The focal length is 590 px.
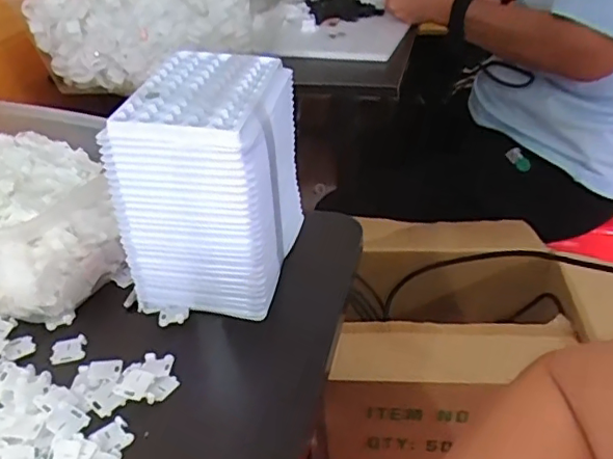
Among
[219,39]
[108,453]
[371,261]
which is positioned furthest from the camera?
[371,261]

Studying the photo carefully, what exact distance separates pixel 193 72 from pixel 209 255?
0.430 ft

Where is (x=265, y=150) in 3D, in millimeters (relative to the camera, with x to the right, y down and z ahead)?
(-26, -50, 374)

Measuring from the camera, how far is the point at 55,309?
42.1cm

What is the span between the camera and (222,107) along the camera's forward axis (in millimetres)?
369

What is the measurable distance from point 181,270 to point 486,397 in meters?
0.337

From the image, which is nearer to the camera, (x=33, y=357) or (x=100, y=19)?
(x=33, y=357)

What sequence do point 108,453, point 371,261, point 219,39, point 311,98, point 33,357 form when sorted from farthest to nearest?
point 311,98
point 371,261
point 219,39
point 33,357
point 108,453

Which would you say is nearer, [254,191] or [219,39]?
[254,191]

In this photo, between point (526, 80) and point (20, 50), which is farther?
point (526, 80)

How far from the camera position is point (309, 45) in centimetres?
85.8

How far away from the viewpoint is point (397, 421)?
1.982ft

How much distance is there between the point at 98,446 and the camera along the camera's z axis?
33.6 centimetres

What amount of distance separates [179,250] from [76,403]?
113 mm

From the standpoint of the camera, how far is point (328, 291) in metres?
0.711

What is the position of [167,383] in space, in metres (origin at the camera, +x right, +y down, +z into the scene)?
(-0.087, 0.097, 0.373)

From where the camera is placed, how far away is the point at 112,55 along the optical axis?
0.711 m

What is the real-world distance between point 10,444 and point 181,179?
0.581 feet

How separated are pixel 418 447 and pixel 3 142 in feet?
1.632

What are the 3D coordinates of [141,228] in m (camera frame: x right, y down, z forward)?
(-0.108, 0.000, 0.390)

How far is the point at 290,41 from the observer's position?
87.8 centimetres

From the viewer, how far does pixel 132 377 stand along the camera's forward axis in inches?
14.63

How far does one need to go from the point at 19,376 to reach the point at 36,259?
78mm
